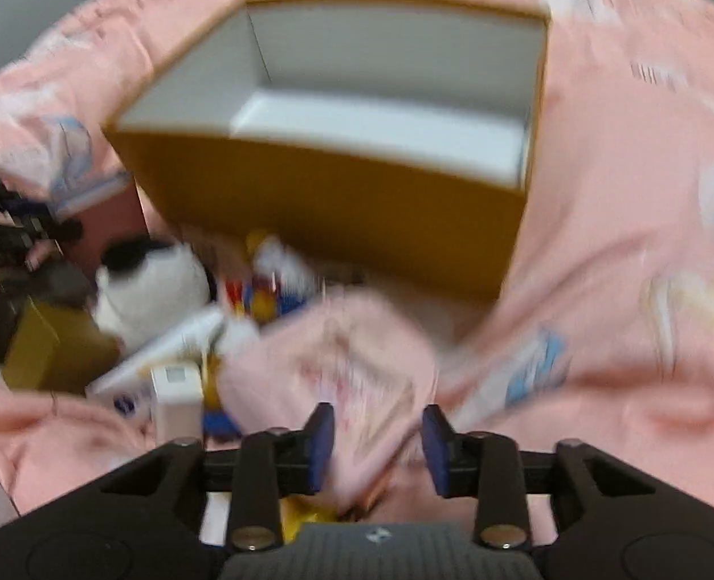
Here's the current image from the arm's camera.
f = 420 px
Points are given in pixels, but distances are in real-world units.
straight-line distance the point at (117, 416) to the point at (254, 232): 16.3 centimeters.
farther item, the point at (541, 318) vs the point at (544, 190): The point at (544, 190).
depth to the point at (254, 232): 30.9 centimeters.
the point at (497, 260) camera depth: 23.9 centimeters.
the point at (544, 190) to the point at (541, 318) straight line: 10.8 centimeters.
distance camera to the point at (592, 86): 34.4 centimeters.
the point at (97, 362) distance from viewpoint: 23.7 centimeters.
